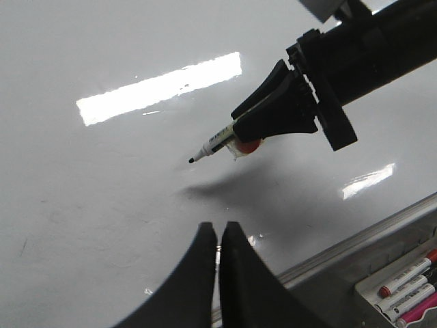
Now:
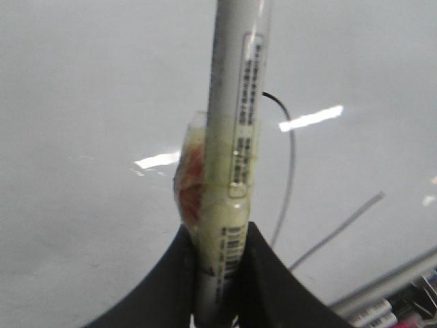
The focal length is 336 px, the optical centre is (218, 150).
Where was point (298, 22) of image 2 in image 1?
[258, 58]
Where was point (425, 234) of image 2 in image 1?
[418, 190]
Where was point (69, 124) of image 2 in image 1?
[125, 137]
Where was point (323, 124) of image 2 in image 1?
hidden
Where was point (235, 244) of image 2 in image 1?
moved
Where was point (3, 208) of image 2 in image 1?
[94, 186]
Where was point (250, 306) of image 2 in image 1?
on the gripper
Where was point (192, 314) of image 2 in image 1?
on the gripper
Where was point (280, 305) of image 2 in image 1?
on the gripper
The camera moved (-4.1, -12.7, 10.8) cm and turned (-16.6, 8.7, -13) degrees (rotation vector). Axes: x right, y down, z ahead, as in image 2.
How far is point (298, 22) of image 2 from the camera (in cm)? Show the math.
Same point in image 1: (258, 58)
Lens distortion: small
Without the rotation = (258, 58) rotated by (16.6, -8.7, 13) degrees = (243, -49)
Shift in y = -49 - 22 = -71 px
Pixels from centre = -49 - 150 = -199 px
Depth = (focal length * move down - pixels from centre * move ahead) / shift = (336 * (-12.7) - (-199) * 10.8) / (-71) = (-4267.2 - (-2149.2)) / (-71) = -2118 / (-71) = 29.8 cm
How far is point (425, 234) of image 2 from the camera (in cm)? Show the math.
Same point in image 1: (418, 190)
Lens distortion: small
Without the rotation = (418, 190) rotated by (16.6, -8.7, 13) degrees = (351, 129)
Shift in y = 129 - 234 = -105 px
Pixels from centre = 129 - 150 = -21 px
Depth = (focal length * move down - pixels from centre * move ahead) / shift = (336 * (-12.7) - (-21) * 10.8) / (-105) = (-4267.2 - (-226.8)) / (-105) = -4040.4 / (-105) = 38.5 cm
